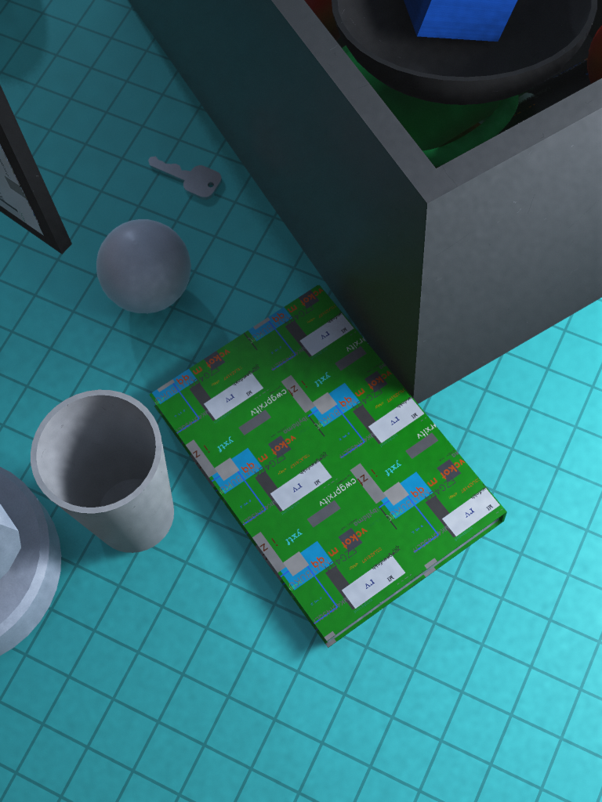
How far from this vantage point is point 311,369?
70.1 centimetres

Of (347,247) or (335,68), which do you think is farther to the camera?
(347,247)

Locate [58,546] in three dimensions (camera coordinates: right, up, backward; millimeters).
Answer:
(-137, -82, -677)

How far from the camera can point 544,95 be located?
2.318 ft

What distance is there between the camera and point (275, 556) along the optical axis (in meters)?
0.658

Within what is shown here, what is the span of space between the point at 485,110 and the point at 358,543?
0.839 ft

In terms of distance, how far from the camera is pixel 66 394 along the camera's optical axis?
2.376ft

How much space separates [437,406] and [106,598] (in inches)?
8.72

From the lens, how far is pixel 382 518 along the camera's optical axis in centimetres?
66.3

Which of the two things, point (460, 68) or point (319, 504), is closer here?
point (460, 68)

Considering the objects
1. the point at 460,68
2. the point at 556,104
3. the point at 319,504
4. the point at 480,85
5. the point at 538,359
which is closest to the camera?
the point at 556,104

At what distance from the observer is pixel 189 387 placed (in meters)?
0.701

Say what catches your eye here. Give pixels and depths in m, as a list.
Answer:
- ball (143, 266): 0.696 m
- cup (106, 468): 0.675 m

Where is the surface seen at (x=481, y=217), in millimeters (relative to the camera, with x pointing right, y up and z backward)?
(82, 84, -546)

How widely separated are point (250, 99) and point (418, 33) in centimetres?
11.3

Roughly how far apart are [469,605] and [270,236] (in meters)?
0.264

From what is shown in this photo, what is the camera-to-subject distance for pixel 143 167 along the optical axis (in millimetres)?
786

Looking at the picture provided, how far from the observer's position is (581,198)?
589 mm
